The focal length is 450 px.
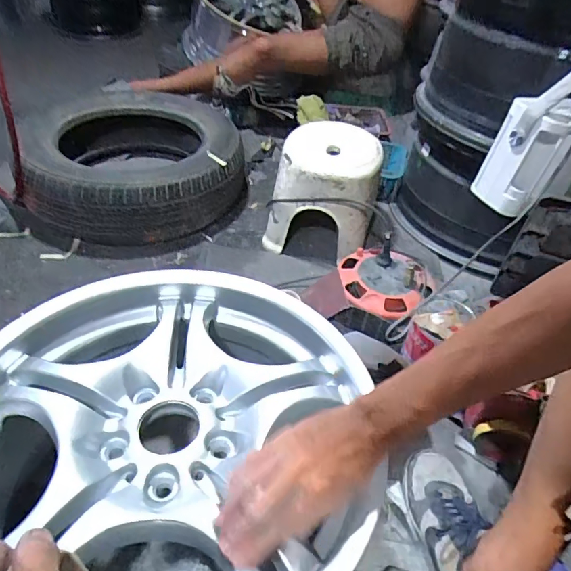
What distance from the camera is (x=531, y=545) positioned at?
486 millimetres

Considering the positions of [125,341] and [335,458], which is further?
[125,341]

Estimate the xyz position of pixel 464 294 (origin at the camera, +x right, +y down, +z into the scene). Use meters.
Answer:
(0.408, 0.021, 1.034)

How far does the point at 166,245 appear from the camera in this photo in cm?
103.8

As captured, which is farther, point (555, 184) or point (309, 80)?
point (309, 80)

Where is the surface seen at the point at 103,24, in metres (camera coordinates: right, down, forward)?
(-0.756, -1.088, 1.889)

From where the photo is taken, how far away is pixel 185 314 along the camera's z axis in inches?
25.84

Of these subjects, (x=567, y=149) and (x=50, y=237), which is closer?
(x=567, y=149)

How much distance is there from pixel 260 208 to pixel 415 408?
85.8cm

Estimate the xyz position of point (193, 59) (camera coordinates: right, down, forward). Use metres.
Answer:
(-0.311, -0.759, 1.527)

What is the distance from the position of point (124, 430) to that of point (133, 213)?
0.57m

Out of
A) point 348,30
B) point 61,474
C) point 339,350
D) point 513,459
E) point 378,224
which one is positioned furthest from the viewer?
point 348,30

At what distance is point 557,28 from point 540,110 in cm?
25.8

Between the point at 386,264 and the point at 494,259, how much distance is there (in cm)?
30.6

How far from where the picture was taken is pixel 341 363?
1.859ft

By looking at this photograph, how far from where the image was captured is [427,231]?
112.9 cm

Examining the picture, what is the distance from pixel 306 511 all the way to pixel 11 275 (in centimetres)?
80.6

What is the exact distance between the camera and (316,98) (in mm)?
1369

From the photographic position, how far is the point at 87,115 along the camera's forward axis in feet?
3.95

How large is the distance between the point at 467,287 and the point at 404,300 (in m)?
0.31

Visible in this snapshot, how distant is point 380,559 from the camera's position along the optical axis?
24.13 inches

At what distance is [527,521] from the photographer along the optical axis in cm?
49.3

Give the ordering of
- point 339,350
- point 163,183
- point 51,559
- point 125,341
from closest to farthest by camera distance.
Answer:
point 51,559 < point 339,350 < point 125,341 < point 163,183
